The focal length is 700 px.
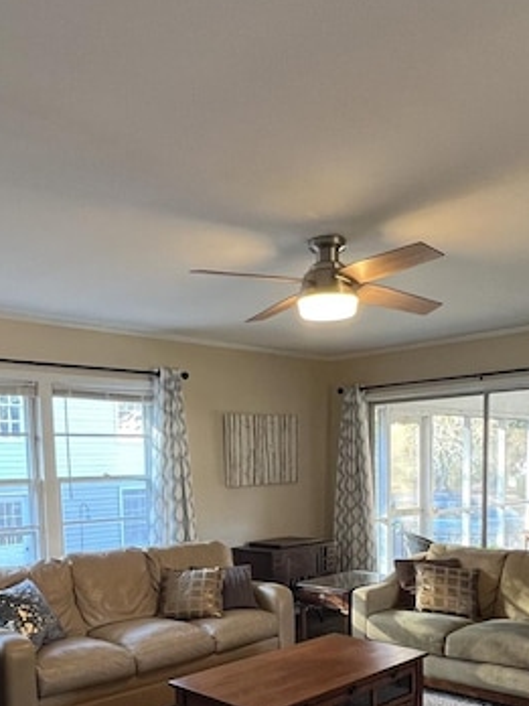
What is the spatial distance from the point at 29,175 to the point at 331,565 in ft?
14.9

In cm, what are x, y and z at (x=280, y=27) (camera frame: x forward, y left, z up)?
(196, -4, 73)

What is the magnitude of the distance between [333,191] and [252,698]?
2092 mm

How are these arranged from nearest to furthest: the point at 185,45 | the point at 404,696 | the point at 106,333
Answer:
the point at 185,45
the point at 404,696
the point at 106,333

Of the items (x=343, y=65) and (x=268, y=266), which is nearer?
(x=343, y=65)

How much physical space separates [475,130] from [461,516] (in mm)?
4376

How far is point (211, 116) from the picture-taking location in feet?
7.75

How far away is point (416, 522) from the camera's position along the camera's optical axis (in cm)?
647

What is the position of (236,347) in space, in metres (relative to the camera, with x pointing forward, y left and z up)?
(6.27, 0.25, -0.04)

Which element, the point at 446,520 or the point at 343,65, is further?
the point at 446,520

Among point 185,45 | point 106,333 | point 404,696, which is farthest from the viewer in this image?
point 106,333

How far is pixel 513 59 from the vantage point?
6.92 feet

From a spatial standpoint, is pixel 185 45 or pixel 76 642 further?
pixel 76 642

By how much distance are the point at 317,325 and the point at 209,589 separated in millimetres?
2088

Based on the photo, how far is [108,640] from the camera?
12.8 feet

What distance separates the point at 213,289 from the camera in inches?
171

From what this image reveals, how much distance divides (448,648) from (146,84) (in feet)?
11.1

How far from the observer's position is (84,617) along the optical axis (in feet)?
13.6

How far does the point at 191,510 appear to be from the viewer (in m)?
5.48

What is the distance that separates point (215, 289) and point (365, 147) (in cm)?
189

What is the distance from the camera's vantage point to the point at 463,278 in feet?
14.0

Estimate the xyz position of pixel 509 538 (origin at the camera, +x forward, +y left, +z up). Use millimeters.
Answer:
(5837, -2117, -1626)

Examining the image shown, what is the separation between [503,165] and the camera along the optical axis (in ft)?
9.06
